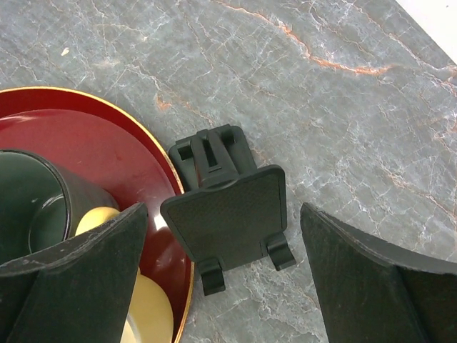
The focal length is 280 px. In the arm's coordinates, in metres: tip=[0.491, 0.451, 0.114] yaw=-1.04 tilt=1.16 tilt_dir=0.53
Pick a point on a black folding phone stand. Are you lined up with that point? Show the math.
Black folding phone stand: at (227, 221)
Going straight down, the gripper lands at: (223, 212)
Gap right in the image ≈ 0.002 m
Gap up in the image ≈ -0.003 m
Image right, in the arm's axes = (cos(yaw), sin(yaw)) = (cos(-1.04), sin(-1.04)) = (0.506, -0.862)
Image up, in the arm's axes = (-sin(yaw), cos(yaw)) = (0.862, 0.506)
Move = gap right × image right + gap up × image up = 0.002 × (0.506, -0.862) + (-0.003) × (0.862, 0.506) = (-0.002, -0.003) m
Goal = tip + move = (0.491, 0.451) + (-0.002, -0.003) = (0.489, 0.448) m
Distance to move = √((-0.002)² + (-0.003)²) = 0.004 m
Lined up (within 0.02 m)? 0.004 < 0.02, so yes
